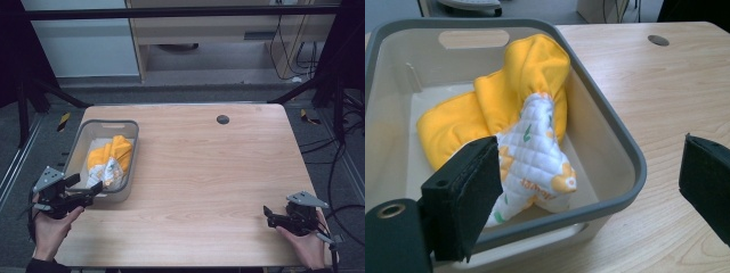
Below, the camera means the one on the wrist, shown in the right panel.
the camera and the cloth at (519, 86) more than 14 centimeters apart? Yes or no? yes
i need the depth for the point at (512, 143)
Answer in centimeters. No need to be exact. approx. 22 centimeters
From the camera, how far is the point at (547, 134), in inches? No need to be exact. approx. 7 inches
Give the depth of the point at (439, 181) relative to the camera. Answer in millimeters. approx. 68 millimeters
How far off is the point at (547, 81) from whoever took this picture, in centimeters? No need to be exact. approx. 23 centimeters
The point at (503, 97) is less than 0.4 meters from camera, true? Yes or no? yes
